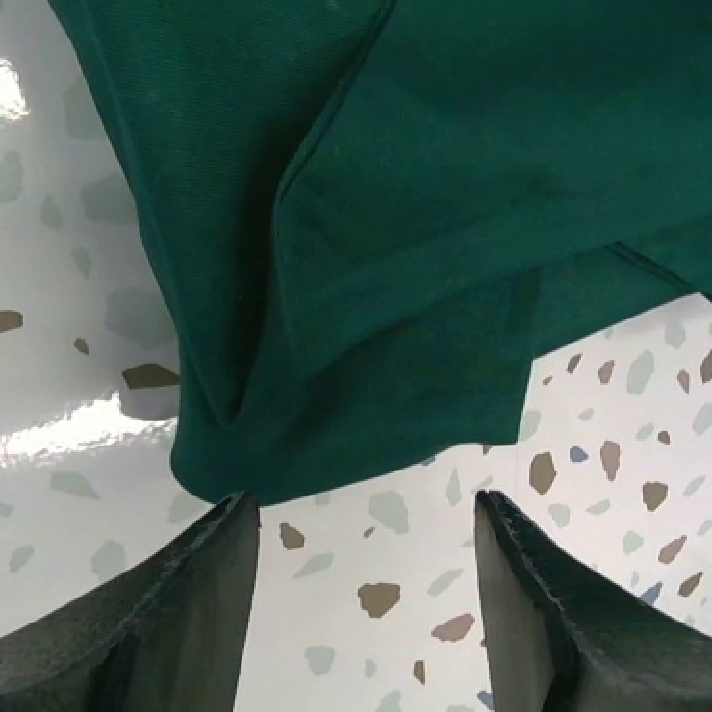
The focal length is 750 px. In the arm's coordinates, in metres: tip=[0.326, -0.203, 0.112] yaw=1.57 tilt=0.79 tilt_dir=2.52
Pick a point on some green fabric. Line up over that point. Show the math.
Green fabric: pixel (428, 143)
Going straight down, the gripper lands at: (282, 439)
Offset right in the image ≈ 0.035 m
Offset up in the image ≈ 0.070 m
Image right, in the arm's axes = (cos(yaw), sin(yaw)) = (cos(1.57), sin(1.57)) = (0.001, 1.000)
Image up, in the arm's axes = (-sin(yaw), cos(yaw)) = (-1.000, 0.001)
Move = offset right × image right + offset up × image up = 0.035 × (0.001, 1.000) + 0.070 × (-1.000, 0.001) = (-0.070, 0.035) m
Target = tip + move = (0.326, -0.203) + (-0.070, 0.035) = (0.256, -0.168) m
Distance to move = √((-0.070)² + 0.035²) = 0.078 m
Lined up to begin with (within 0.02 m)? 0.078 ≥ 0.02, so no
